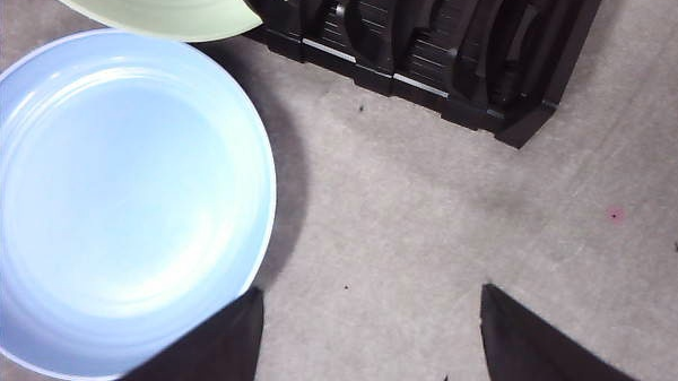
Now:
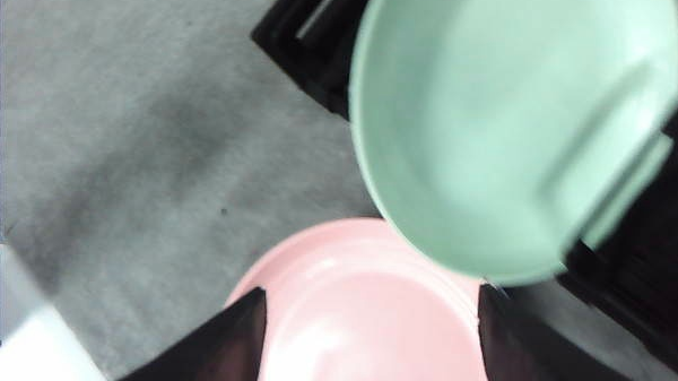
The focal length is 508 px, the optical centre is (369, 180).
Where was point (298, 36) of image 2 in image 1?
out of view
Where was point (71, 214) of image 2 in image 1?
out of view
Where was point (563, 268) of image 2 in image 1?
[258, 20]
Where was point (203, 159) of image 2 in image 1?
out of view
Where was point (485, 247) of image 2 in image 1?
[172, 12]
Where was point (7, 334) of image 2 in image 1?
out of view
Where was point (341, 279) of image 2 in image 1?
[62, 112]
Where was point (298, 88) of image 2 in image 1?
out of view
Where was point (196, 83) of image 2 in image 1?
out of view
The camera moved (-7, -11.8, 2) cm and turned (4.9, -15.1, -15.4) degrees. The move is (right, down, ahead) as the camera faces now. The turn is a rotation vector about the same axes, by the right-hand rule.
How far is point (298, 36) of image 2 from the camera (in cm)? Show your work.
Same point in image 1: out of view, so can't triangulate
Depth by eye ~ 35.5 cm
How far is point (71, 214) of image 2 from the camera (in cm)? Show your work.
Same point in image 1: out of view, so can't triangulate
Depth by eye ~ 44.1 cm
